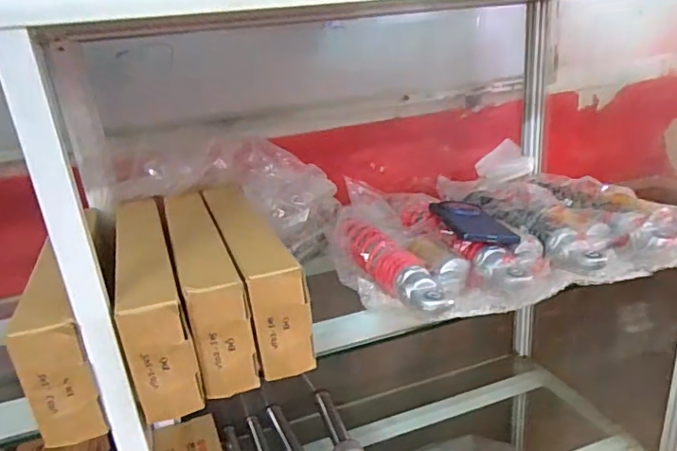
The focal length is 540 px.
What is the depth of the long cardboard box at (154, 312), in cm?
60.8
